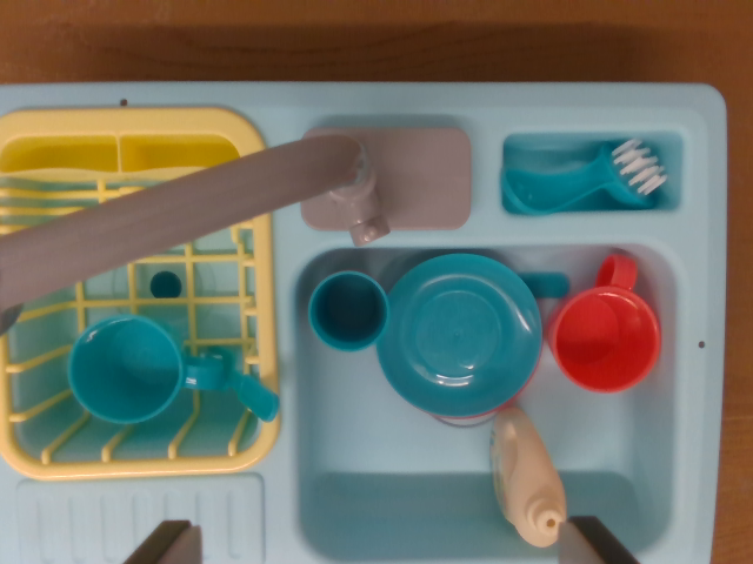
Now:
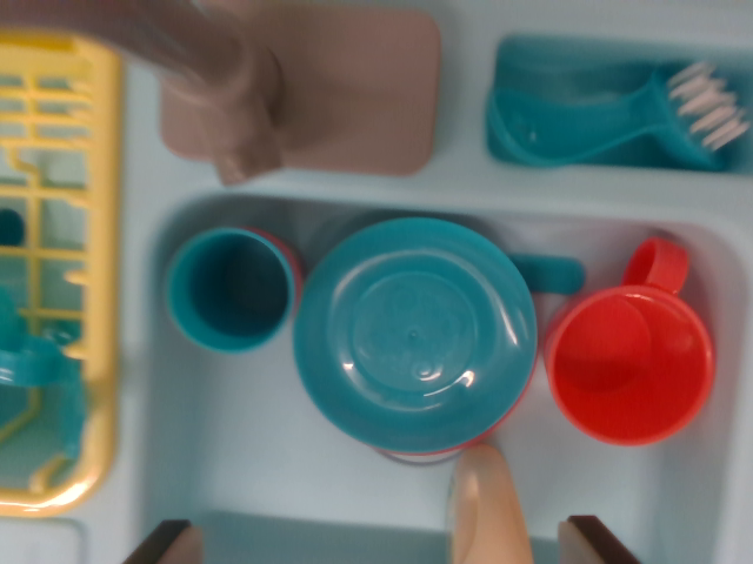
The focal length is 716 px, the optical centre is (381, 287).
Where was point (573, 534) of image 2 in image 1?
on the gripper
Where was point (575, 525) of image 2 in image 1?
on the gripper
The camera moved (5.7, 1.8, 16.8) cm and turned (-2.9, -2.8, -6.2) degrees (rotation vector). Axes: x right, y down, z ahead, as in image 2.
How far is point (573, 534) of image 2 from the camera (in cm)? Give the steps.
Match in image 1: it moves with the camera, so can't triangulate
Depth ≈ 13.6 cm
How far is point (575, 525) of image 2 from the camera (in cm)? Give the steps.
Match in image 1: it moves with the camera, so can't triangulate
Depth ≈ 14.0 cm
